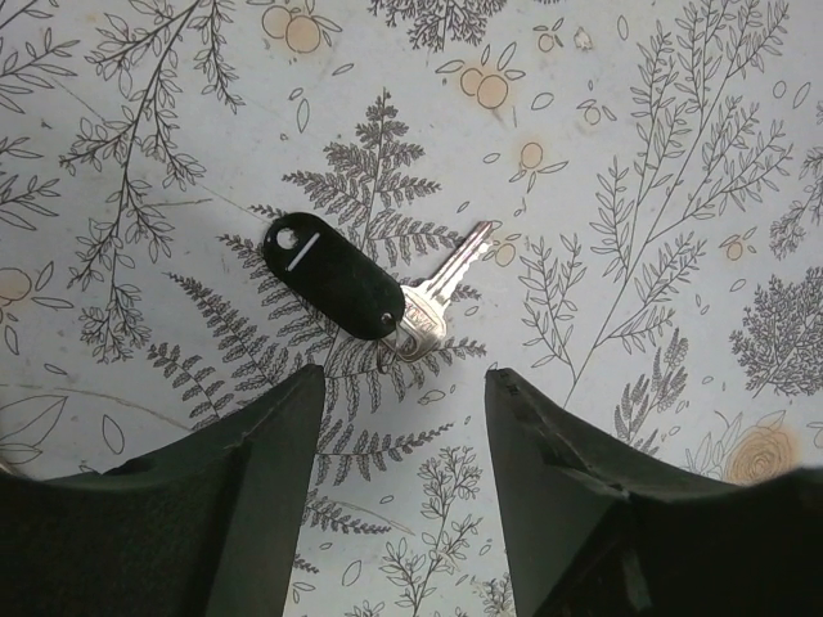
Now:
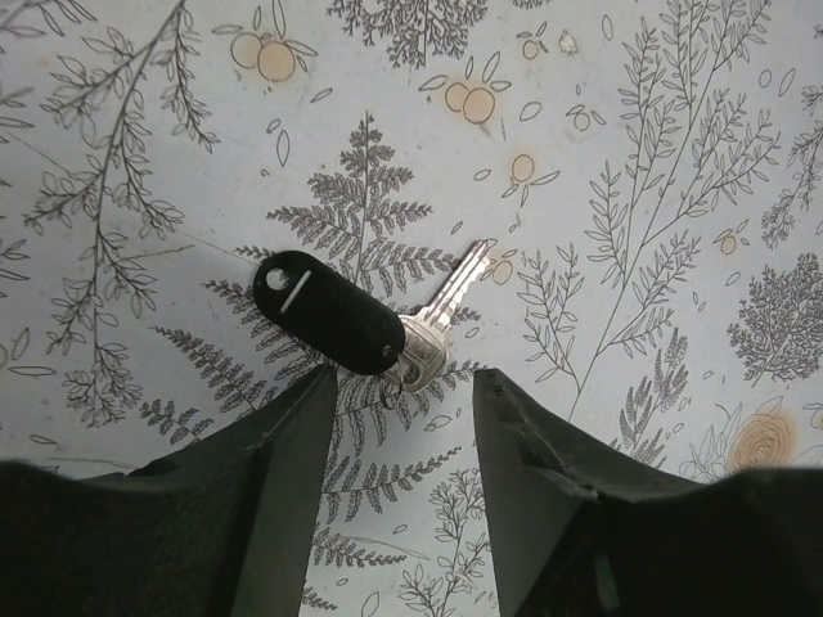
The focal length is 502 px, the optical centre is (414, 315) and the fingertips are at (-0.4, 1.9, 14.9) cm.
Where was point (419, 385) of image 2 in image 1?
[416, 356]
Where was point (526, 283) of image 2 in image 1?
[528, 267]
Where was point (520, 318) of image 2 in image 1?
[519, 301]
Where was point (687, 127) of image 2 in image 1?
[697, 131]
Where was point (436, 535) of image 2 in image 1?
[422, 510]
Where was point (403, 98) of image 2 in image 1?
[420, 78]
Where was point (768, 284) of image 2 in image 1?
[774, 294]
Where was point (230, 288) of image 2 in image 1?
[242, 243]
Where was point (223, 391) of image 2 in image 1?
[226, 342]
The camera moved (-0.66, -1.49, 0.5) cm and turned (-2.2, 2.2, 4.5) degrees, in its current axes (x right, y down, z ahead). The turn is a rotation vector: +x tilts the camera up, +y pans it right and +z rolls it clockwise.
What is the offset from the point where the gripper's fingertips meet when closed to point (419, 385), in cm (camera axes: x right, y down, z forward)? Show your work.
In image 1: (416, 356)
Lens distortion: small
Corrected for the turn = (416, 356) rotated by (2.2, -2.2, -4.5) degrees = (399, 337)
Disparity in y = 337 − 385 = -48 px
Pixels from centre = 337 − 315 = 22 px
Depth = (focal length × move down − pixels from centre × move ahead) / disparity = (502 × (-1.49) − 22 × 0.5) / (-48) = (-747.98 − 11) / (-48) = -758.98 / (-48) = 15.8 cm
Right of the camera = (x − centre x) × depth / focal length = (419 − 414) × 15.8 / 502 = 0.2 cm
Down from the camera = (y − centre y) × depth / focal length = (385 − 315) × 15.8 / 502 = 2.2 cm
Offset = (right, down, depth) − fingertips = (0.2, 2.2, 15.8) − (-0.4, 1.9, 14.9) = (0.6, 0.3, 0.9) cm
Between the fingers? yes
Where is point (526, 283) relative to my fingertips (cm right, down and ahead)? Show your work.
In image 1: (528, 267)
Lens distortion: small
Corrected for the turn = (528, 267) rotated by (2.2, -2.2, -4.5) degrees = (504, 240)
Disparity in y = 240 − 283 = -43 px
Pixels from centre = 240 − 315 = -75 px
Depth = (focal length × move down − pixels from centre × move ahead) / disparity = (502 × (-1.49) − (-75) × 0.5) / (-43) = (-747.98 − (-37.5)) / (-43) = -710.48 / (-43) = 16.5 cm
Right of the camera = (x − centre x) × depth / focal length = (526 − 414) × 16.5 / 502 = 3.7 cm
Down from the camera = (y − centre y) × depth / focal length = (283 − 315) × 16.5 / 502 = -1.1 cm
Offset = (right, down, depth) − fingertips = (3.7, -1.1, 16.5) − (-0.4, 1.9, 14.9) = (4.1, -3.0, 1.6) cm
Between the fingers? no
